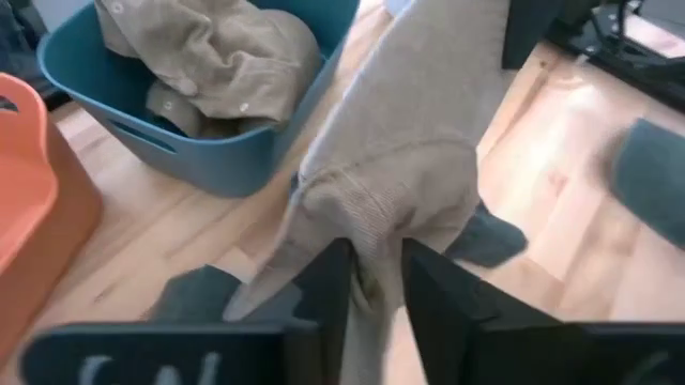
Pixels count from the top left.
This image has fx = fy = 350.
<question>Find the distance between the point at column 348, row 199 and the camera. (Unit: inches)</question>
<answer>4 inches</answer>
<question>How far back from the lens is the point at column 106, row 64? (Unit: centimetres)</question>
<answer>29 centimetres</answer>
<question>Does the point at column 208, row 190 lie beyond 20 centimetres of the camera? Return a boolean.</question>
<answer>true</answer>
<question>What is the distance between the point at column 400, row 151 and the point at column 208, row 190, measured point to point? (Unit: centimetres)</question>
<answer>27 centimetres</answer>
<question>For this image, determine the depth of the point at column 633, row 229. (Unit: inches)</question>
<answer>15 inches</answer>
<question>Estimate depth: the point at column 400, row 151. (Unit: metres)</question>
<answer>0.12 metres</answer>
